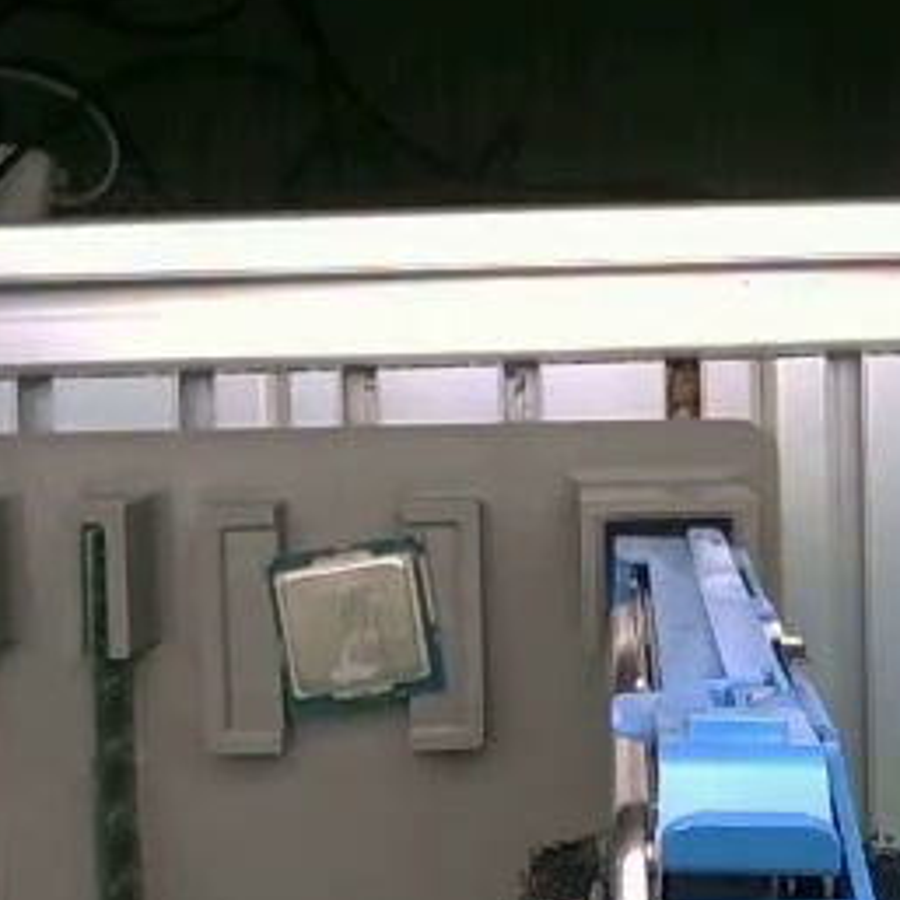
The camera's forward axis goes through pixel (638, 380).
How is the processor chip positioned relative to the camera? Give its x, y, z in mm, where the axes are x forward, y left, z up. 319, 66, -52
